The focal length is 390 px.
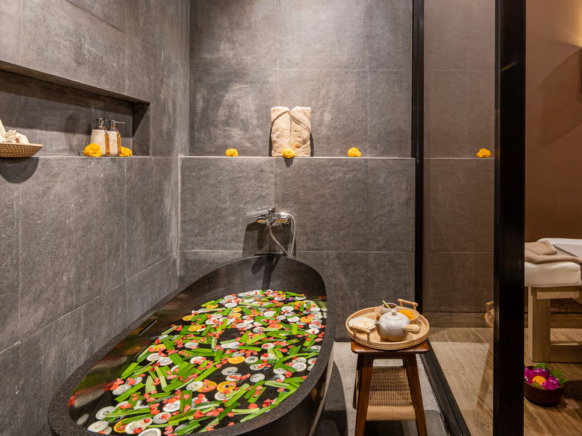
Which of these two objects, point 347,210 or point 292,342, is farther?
point 347,210

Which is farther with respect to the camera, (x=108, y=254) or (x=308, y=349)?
(x=108, y=254)

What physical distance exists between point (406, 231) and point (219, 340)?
5.95 ft

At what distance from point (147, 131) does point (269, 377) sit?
1985 millimetres

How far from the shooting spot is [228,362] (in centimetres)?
179

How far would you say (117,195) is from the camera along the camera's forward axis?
234cm

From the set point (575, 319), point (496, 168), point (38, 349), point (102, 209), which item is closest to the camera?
point (496, 168)

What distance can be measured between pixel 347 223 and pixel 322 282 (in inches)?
31.5

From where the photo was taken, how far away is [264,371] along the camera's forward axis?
1684mm

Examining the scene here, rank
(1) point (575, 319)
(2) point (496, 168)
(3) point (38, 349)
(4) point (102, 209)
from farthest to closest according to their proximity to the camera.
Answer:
(1) point (575, 319), (4) point (102, 209), (3) point (38, 349), (2) point (496, 168)

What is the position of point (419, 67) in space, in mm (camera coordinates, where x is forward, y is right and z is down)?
(3183, 1073, -1238)

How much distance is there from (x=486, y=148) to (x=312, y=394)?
113cm

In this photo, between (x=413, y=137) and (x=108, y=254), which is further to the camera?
(x=413, y=137)

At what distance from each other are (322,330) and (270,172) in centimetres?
157

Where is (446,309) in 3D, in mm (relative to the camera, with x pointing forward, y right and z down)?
(2158, 912, 534)

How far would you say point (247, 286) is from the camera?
118 inches

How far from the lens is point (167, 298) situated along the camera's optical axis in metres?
2.27

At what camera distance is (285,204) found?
10.8 ft

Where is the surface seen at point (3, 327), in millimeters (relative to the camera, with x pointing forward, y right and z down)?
(1517, -1007, 395)

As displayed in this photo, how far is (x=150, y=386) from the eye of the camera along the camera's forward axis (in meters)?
1.60

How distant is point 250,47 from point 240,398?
3.05 meters

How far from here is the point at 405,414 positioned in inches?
68.1

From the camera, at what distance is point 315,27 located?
353 cm
